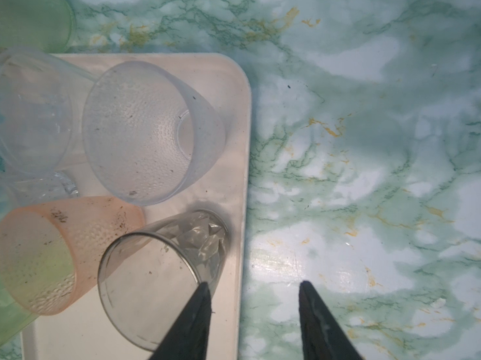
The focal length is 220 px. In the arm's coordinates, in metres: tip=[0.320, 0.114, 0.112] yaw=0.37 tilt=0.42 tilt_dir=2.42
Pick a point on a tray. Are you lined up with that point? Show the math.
Tray: pixel (74, 339)
Where the gripper would land: (274, 217)
Offset right in the picture ≈ -0.238 m
Offset up in the picture ≈ -0.155 m
Picture right, in the arm's axes = (cos(yaw), sin(yaw)) = (cos(0.37), sin(0.37)) = (0.932, 0.362)
Picture up, in the arm's axes = (-sin(yaw), cos(yaw)) = (-0.362, 0.932)
Move = offset right * picture right + offset up * picture up = -0.238 * (0.932, 0.362) + (-0.155) * (-0.362, 0.932) = (-0.166, -0.231) m
Goal = tip + move = (0.320, 0.114) + (-0.166, -0.231) = (0.154, -0.117) m
Length of the move = sqrt((-0.166)^2 + (-0.231)^2) = 0.284 m
Lined up (within 0.02 m)? 0.284 >= 0.02, so no
